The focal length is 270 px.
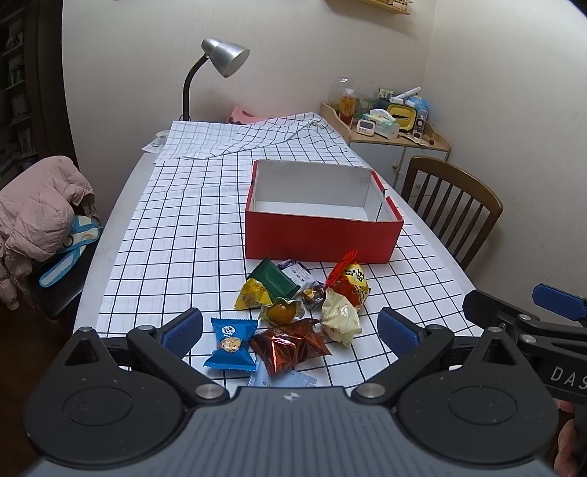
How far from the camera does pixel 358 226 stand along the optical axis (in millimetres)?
458

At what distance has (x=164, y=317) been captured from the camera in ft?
1.285

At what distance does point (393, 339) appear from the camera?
114 mm

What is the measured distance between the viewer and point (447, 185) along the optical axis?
3.432 feet

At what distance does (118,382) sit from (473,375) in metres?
0.095

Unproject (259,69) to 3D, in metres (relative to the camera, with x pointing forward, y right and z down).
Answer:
(1.059, -0.141, -0.789)

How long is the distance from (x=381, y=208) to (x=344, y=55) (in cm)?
98.7

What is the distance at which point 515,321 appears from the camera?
97mm

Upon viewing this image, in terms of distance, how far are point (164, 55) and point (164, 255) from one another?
0.975 metres

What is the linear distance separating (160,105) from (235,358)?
46.13 inches

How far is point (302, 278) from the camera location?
0.466m

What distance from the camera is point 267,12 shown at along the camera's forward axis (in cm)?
87.8

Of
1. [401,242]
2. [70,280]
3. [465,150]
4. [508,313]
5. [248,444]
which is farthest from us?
[465,150]

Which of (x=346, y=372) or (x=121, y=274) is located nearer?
(x=346, y=372)

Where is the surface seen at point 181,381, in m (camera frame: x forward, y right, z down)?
(0.063, -0.029, 0.037)

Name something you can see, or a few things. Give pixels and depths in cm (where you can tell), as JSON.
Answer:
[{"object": "empty red box", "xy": [323, 235], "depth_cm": 47.3}, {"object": "brown foil packet", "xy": [287, 348], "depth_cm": 33.2}, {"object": "pink jacket", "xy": [36, 212]}, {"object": "blue cookie packet", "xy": [231, 342], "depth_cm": 33.8}, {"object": "green packet", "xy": [274, 280], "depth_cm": 44.4}, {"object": "grey desk lamp", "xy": [220, 62], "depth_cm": 78.0}]

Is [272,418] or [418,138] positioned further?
[418,138]

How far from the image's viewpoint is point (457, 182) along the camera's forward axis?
0.973 metres
